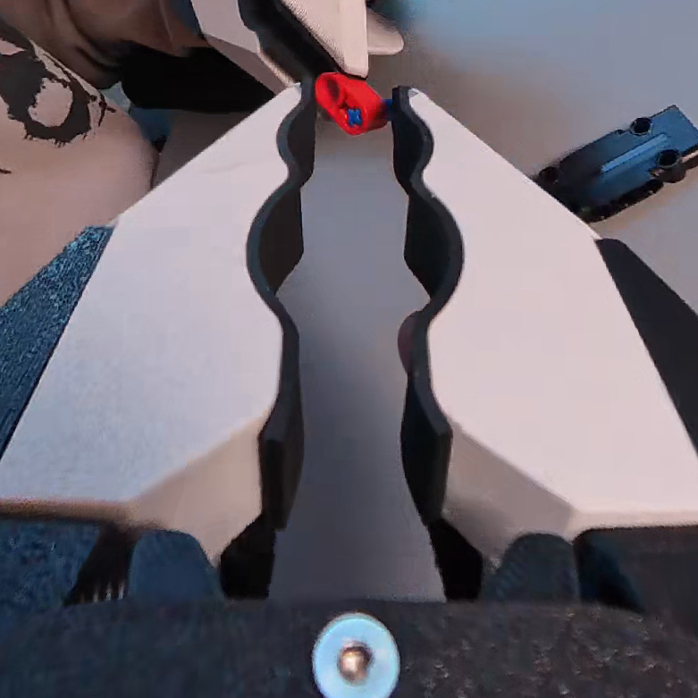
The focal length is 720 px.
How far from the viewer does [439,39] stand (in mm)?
293

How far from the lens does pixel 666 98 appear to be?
221mm

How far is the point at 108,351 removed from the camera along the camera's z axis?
3.18 inches

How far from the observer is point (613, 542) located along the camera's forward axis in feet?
0.222

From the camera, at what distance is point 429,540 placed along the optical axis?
206 mm

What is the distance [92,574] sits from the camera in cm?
6.6

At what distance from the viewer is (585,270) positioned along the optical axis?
89 mm
